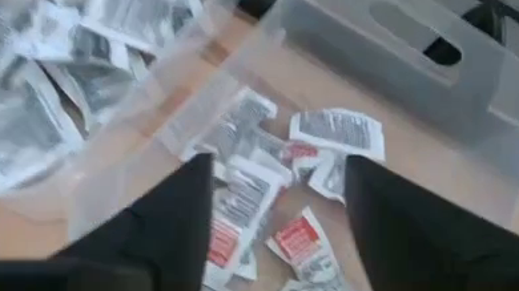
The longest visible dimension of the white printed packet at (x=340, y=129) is 0.058 meters.
